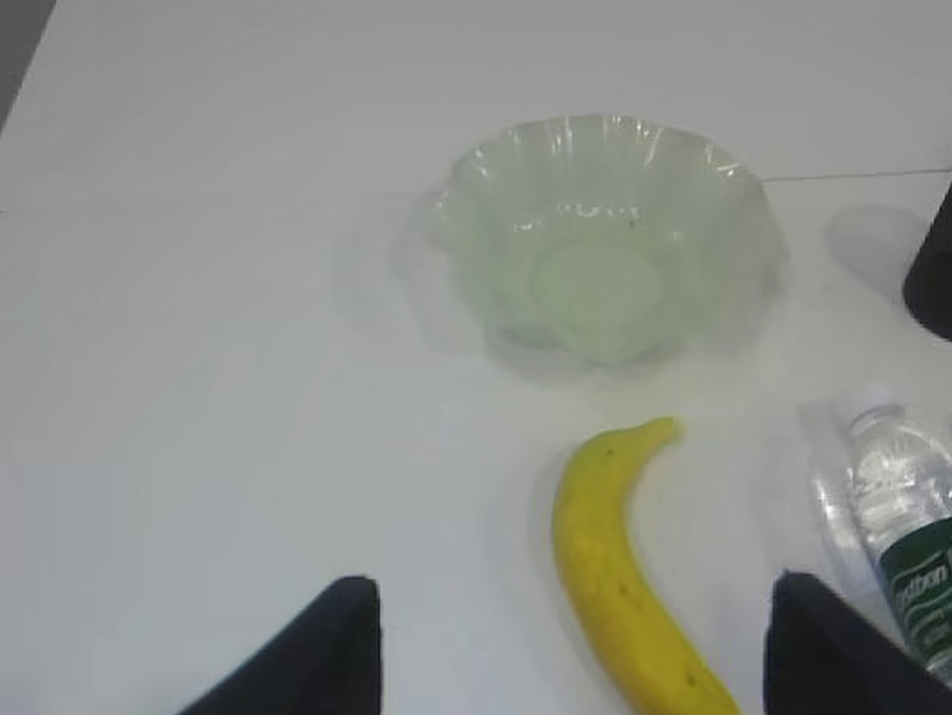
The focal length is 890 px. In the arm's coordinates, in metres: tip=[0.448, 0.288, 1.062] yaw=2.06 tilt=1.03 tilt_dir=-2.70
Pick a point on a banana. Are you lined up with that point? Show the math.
Banana: at (641, 607)
Spot straight below the gripper: below the picture
Gap right in the picture ≈ 0.056 m
Gap up in the picture ≈ 0.127 m
Picture right, in the arm's axes = (cos(yaw), sin(yaw)) = (cos(2.06), sin(2.06)) = (-0.470, 0.883)
Picture up, in the arm's axes = (-sin(yaw), cos(yaw)) = (-0.883, -0.470)
Move = gap right * picture right + gap up * picture up = 0.056 * (-0.470, 0.883) + 0.127 * (-0.883, -0.470) = (-0.138, -0.010) m
Target = tip + move = (0.448, 0.288) + (-0.138, -0.010) = (0.310, 0.278) m
Distance to move = sqrt((-0.138)^2 + (-0.010)^2) = 0.138 m
Lined up (within 0.02 m)? 0.138 >= 0.02, so no
